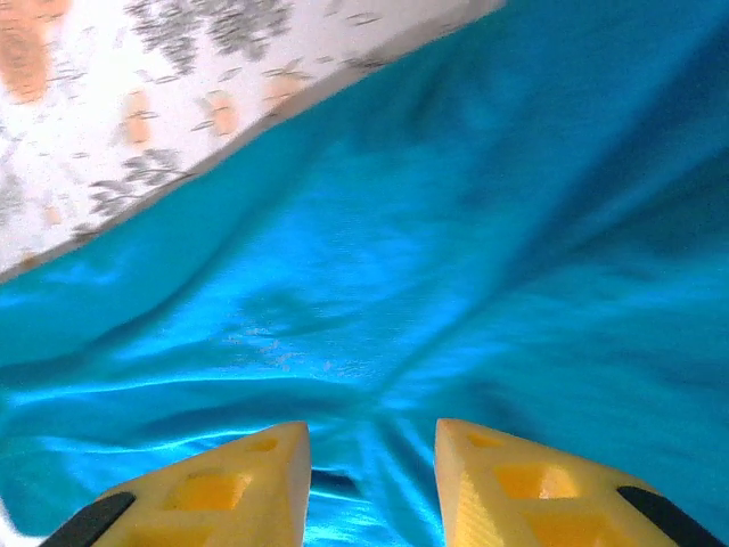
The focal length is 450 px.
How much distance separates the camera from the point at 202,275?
0.177m

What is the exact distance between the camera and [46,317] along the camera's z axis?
0.841 ft

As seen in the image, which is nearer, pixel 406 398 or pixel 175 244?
pixel 406 398

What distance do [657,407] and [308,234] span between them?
0.370ft

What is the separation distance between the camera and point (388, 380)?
155mm

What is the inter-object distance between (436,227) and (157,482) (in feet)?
0.300

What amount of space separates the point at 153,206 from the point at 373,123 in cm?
11.3

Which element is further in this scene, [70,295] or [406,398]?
[70,295]

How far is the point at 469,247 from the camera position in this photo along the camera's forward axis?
0.413 feet

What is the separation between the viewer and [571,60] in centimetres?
10.1

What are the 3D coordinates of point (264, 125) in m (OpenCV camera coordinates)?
(-0.035, -0.050, 0.151)

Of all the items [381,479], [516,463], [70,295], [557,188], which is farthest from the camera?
[70,295]

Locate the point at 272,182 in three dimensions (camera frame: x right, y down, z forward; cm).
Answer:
(-3.2, -3.0, 14.9)

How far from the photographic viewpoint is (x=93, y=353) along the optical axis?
237 millimetres

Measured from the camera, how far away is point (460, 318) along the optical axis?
0.135 metres

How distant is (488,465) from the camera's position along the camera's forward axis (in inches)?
2.78

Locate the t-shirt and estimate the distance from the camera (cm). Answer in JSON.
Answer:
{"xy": [376, 262], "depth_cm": 13.9}

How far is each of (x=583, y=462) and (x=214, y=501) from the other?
6.1 centimetres
